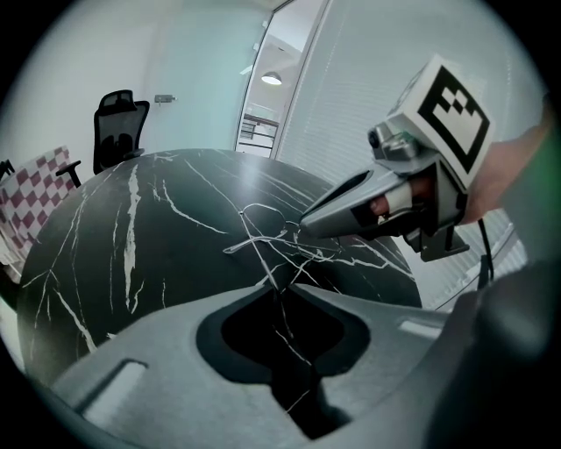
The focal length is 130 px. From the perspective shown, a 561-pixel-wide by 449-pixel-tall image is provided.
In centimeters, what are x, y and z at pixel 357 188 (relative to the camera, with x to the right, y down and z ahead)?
(6.8, -2.8, 10.5)

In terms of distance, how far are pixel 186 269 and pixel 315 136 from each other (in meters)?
0.722

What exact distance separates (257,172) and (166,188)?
0.810 feet

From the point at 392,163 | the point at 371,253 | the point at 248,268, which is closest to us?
the point at 392,163

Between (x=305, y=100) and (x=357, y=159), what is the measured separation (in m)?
0.453

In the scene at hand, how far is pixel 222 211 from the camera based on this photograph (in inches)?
7.75

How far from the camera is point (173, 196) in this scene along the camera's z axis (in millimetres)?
190

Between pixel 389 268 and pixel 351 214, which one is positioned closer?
pixel 351 214

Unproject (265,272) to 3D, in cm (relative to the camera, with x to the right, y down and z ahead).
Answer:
(-1.5, 5.6, 13.7)

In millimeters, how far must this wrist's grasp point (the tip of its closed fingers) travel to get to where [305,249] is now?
78

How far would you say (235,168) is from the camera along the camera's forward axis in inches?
14.19

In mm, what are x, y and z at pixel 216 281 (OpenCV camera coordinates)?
(-60, 59, 113)

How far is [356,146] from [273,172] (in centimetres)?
36.2

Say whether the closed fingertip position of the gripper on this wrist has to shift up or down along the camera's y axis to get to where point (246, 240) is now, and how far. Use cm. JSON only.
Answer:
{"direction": "up", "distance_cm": 2.7}

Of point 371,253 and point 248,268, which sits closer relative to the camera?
point 248,268

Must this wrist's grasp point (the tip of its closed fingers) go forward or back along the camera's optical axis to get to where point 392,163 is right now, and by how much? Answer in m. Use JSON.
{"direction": "back", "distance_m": 0.026}

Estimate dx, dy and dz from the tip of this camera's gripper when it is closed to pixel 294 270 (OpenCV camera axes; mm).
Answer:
(9, 6, 39)

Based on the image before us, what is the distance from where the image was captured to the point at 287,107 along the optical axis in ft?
2.173

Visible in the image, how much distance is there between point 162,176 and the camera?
0.750 ft

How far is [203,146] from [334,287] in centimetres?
171.8

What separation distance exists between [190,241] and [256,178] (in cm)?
24.7

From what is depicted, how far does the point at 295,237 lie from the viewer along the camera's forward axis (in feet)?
0.644

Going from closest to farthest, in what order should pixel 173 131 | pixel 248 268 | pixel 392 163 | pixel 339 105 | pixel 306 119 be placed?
pixel 392 163
pixel 248 268
pixel 339 105
pixel 306 119
pixel 173 131

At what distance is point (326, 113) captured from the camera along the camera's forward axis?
19.83 inches

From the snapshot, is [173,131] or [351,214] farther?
[173,131]

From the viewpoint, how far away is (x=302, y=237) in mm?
201

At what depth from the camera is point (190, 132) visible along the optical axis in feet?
3.585
